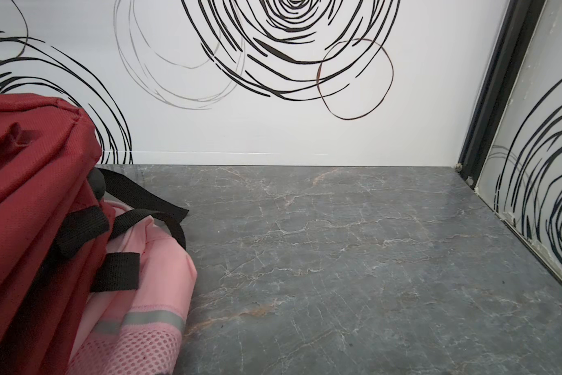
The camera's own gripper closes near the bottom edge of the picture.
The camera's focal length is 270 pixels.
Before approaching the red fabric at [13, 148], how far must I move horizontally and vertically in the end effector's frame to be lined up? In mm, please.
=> left by 177, then up by 42
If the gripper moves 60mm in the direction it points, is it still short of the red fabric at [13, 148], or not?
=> yes
